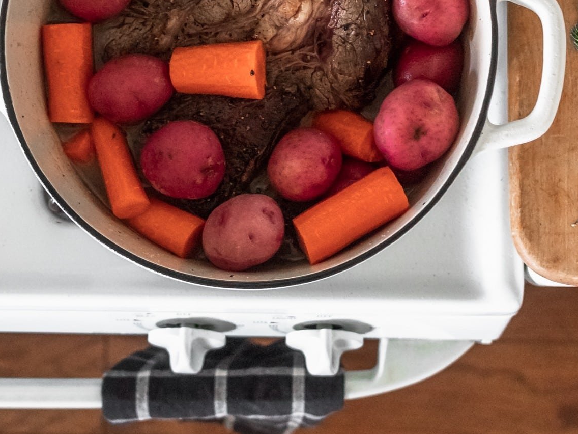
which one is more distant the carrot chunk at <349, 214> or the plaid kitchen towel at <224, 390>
The plaid kitchen towel is the farther one.
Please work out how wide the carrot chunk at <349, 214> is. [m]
About 0.028 m.
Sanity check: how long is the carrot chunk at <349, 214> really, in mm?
It's about 64 mm long.
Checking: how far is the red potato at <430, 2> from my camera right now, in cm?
It's 64.4 cm away.
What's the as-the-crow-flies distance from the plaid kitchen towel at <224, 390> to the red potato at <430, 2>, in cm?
29.2 cm
